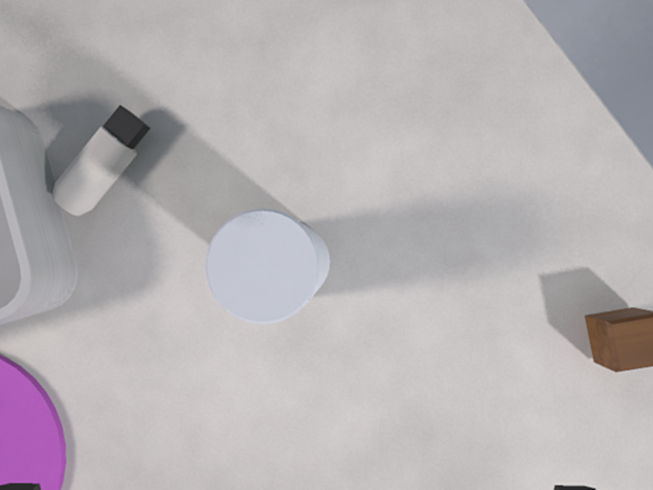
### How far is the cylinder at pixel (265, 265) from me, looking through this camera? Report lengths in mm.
~147 mm

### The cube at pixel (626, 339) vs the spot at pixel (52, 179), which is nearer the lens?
The cube at pixel (626, 339)

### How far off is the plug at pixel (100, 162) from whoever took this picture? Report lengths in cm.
~21.5 cm

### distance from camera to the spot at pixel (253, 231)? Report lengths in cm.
~14.7 cm

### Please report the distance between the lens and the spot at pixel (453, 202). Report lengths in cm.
~22.3 cm

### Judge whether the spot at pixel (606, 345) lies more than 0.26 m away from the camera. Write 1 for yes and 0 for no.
0

